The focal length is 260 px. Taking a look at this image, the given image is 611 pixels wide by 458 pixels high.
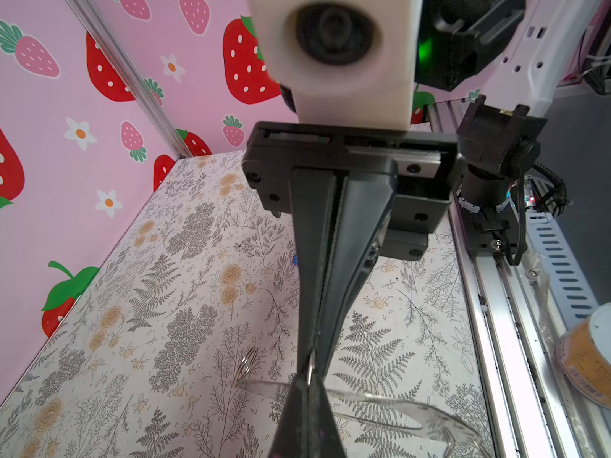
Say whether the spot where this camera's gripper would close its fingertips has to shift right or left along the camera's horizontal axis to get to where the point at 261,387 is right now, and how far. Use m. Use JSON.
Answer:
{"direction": "left", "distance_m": 0.057}

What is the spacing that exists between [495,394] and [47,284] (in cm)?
76.3

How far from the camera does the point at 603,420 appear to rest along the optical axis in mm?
230

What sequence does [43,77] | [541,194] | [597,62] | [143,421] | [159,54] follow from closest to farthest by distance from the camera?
[143,421] → [541,194] → [597,62] → [43,77] → [159,54]

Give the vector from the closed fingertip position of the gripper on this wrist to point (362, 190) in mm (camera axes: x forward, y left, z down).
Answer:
(13, -23, -69)

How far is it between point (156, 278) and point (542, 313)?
2.000ft

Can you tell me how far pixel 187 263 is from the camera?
50.8 cm

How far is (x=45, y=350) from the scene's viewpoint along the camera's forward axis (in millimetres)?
467

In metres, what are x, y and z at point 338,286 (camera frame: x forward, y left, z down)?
(0.099, -0.013, 0.022)

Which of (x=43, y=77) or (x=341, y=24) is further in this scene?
(x=43, y=77)

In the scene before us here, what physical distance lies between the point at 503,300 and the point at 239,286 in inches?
15.17

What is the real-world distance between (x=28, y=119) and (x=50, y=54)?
14.4 centimetres

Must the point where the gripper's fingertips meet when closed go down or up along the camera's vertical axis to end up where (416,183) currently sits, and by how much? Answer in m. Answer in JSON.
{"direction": "up", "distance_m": 0.075}

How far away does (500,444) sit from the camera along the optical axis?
0.238 metres

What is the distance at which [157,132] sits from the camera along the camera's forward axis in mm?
782

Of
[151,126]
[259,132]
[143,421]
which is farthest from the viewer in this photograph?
[151,126]

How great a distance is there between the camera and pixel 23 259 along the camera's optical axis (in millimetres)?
483

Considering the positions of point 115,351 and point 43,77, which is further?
point 43,77

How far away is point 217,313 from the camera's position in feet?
1.369

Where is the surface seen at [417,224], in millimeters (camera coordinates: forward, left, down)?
(138, -61, -2)

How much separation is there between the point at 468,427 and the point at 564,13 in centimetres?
38.6

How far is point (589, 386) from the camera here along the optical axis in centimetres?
23.1

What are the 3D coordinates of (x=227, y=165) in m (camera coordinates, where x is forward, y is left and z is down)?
(0.703, 0.212, -0.158)

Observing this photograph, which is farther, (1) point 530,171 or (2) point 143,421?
(1) point 530,171

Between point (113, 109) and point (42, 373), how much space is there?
22.15 inches

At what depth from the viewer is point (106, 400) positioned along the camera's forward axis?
0.375 m

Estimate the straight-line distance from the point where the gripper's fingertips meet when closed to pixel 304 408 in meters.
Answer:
0.019
